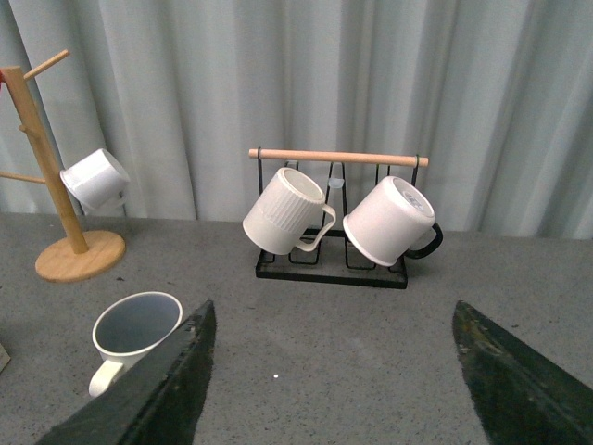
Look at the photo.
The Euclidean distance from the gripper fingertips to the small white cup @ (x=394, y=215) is 14.5 inches.
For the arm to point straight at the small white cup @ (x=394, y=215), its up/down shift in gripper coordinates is 5.7 inches down.
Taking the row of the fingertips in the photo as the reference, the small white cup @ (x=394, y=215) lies above it.
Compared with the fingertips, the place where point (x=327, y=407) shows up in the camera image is lower.
